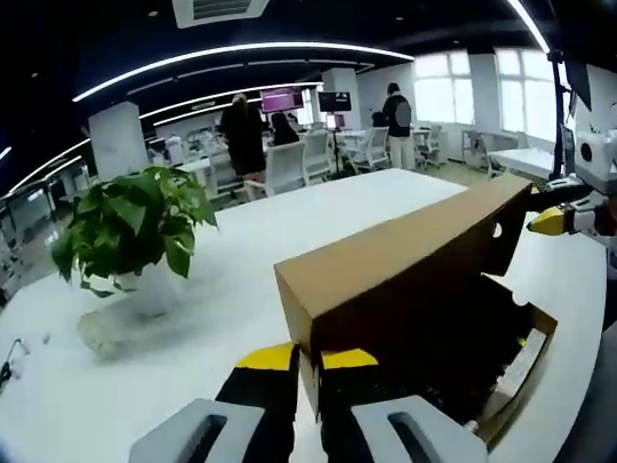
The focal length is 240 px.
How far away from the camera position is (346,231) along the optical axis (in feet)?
2.180

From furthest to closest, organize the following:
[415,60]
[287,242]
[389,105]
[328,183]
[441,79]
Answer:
1. [415,60]
2. [441,79]
3. [389,105]
4. [328,183]
5. [287,242]

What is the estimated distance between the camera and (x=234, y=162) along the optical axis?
8.798 ft

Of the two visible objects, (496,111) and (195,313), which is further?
(496,111)

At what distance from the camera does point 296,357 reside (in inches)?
3.55

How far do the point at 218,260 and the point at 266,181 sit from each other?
1526 millimetres

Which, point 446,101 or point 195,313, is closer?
point 195,313

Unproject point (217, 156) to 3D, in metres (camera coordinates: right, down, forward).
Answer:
(-1.139, -0.950, 2.790)

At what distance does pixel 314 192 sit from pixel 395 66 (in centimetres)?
612.0

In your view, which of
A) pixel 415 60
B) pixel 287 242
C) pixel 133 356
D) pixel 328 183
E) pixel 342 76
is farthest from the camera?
pixel 342 76

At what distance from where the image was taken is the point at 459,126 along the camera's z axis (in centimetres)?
404.2

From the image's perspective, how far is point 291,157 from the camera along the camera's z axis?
2100 millimetres

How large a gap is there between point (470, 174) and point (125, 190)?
4.835 m

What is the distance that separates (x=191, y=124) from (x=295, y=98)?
3.805 m

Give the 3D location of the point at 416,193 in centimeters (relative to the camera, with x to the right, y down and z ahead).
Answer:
(42.2, -14.8, 87.3)

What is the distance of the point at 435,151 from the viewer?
166.45 inches

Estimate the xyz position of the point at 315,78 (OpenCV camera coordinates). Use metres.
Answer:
(0.219, -4.476, 6.059)

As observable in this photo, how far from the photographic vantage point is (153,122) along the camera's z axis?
193.64 inches

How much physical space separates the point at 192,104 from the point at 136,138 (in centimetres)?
188.8

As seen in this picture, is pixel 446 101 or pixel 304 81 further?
pixel 304 81

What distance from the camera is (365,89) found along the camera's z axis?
6.098 metres

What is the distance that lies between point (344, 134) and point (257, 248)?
3512mm

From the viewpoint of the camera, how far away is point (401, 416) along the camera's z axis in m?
0.049
